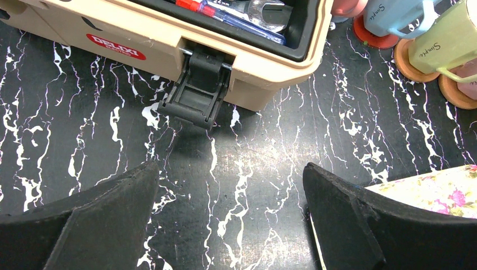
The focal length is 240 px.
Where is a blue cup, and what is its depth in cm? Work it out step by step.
Position in the image: (390, 14)
Edges: (363, 19), (435, 19)
Apparent size = 435 − 363 = 72 px
True size ≈ 10.6 cm
Distance = focal length × true size / apparent size = 240 × 10.6 / 72 = 35.3 cm
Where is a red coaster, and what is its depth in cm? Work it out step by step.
Position in the image: (379, 42)
Edges: (353, 23), (392, 46)
Apparent size = √((392 − 353)² + (46 − 23)²) = 45 px
True size ≈ 8.0 cm
Distance = focal length × true size / apparent size = 240 × 8.0 / 45 = 42.7 cm
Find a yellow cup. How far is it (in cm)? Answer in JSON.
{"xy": [442, 49], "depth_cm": 35.4}
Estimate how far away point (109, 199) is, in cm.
9.0
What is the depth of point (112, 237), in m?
0.093
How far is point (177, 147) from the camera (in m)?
0.357
